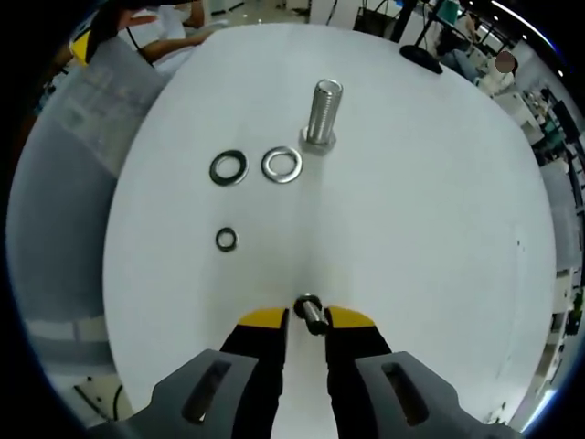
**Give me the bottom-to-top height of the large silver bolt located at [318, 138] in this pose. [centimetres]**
6.5

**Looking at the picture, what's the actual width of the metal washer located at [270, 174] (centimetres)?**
3.4

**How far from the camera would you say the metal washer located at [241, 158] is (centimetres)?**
15.6

